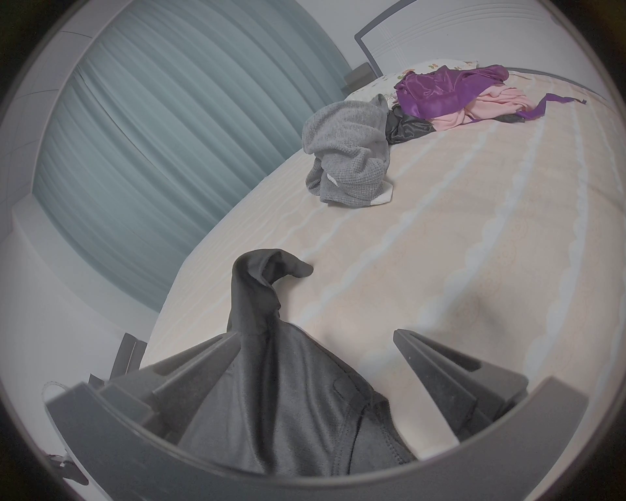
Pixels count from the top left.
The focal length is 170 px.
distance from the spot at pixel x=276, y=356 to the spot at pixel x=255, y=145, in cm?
138.2

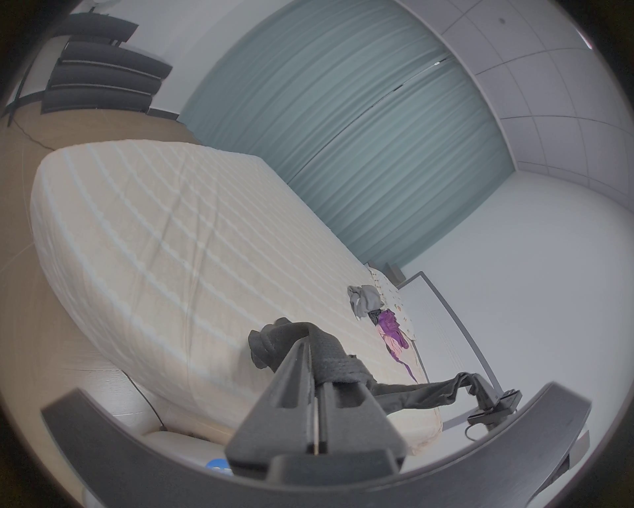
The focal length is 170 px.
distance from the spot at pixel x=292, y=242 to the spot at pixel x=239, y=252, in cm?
33.4

